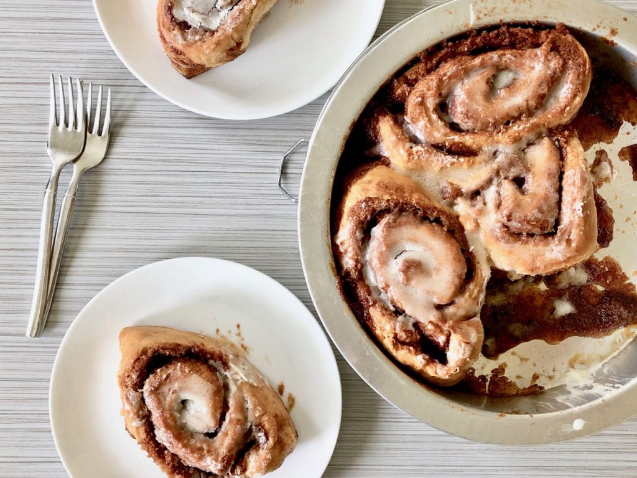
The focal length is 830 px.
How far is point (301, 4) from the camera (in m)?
0.566
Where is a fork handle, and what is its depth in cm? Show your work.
Location: (43, 257)
Opposite edges: (33, 337), (54, 169)
Size in pixels = √((54 - 33)² + (337 - 169)²) = 169 px
Physical size ≈ 11.7 cm
Depth = focal length × physical size / size in pixels = 830 × 11.7 / 169 = 57.5 cm
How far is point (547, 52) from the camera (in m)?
0.474
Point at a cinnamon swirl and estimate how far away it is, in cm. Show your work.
Location: (413, 274)
Opposite edges: (363, 171), (460, 378)
Size in pixels = √((460 - 363)² + (378 - 171)²) = 229 px
Physical size ≈ 13.1 cm
Depth = focal length × physical size / size in pixels = 830 × 13.1 / 229 = 47.5 cm
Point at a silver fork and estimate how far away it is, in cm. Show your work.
Location: (60, 157)
Opposite edges: (32, 337), (70, 78)
Size in pixels = √((70 - 32)² + (337 - 78)²) = 262 px
Physical size ≈ 18.1 cm
Depth = focal length × physical size / size in pixels = 830 × 18.1 / 262 = 57.3 cm
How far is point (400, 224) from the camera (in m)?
0.472
